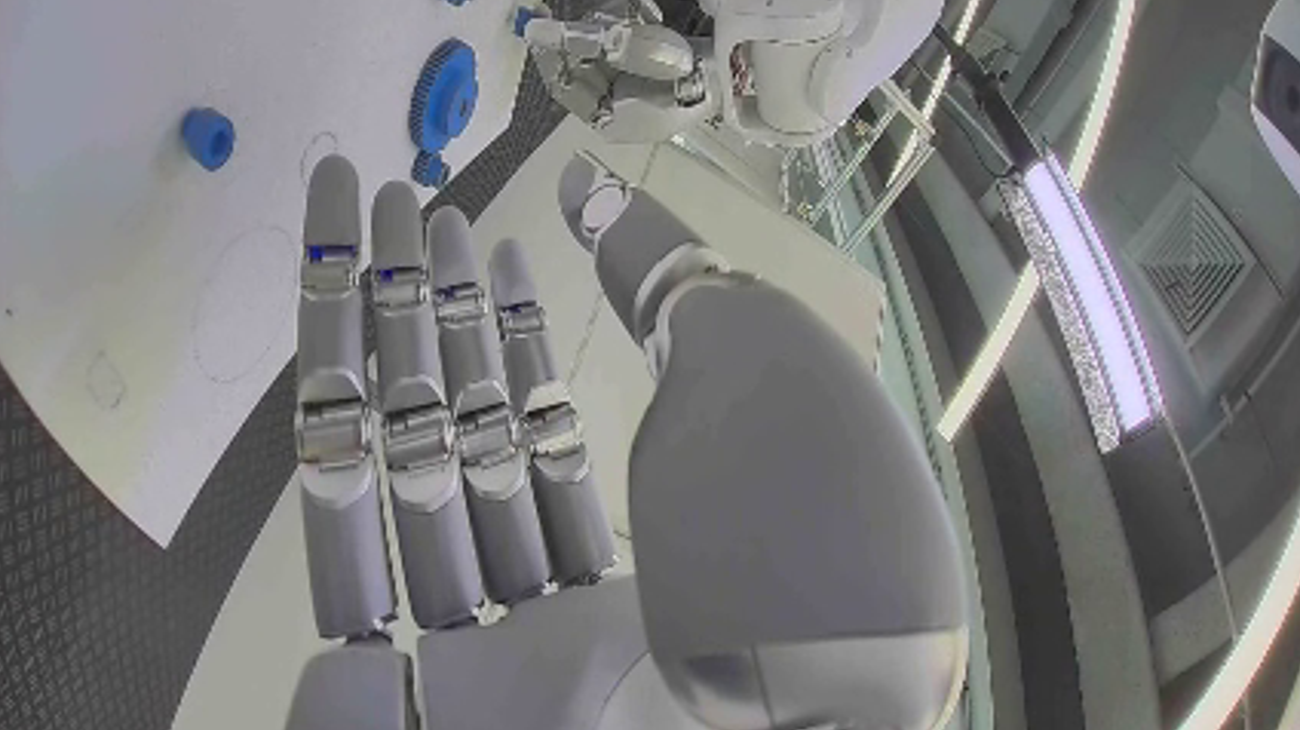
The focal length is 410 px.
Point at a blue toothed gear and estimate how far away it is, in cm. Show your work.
Position in the image: (446, 90)
Edges: (423, 185), (459, 40)
Span in the image = √((459 - 423)² + (185 - 40)²) = 149 px
True span ≈ 8.0 cm
Distance from the camera = focal length · true span / span in the image = 410 · 8.0 / 149 = 22.0 cm
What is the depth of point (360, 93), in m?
0.17
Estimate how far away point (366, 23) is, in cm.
14.4
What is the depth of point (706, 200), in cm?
126.5
